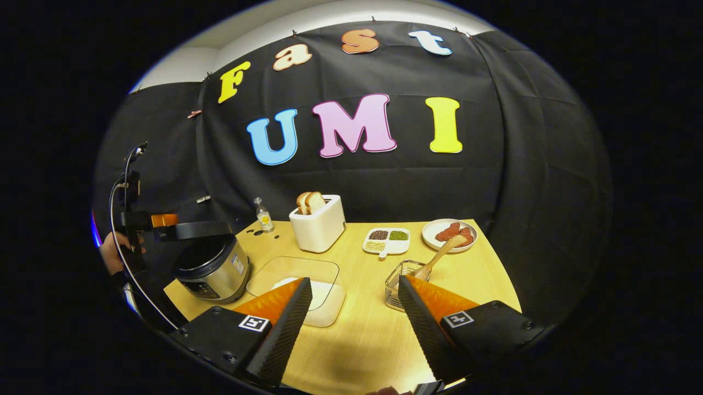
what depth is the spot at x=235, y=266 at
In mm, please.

406 mm

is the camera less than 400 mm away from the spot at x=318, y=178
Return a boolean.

false

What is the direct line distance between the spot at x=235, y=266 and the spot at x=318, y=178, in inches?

23 in

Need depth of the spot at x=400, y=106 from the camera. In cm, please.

67 cm

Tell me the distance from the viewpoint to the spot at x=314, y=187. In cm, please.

87 cm

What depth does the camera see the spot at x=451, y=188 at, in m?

0.78 m

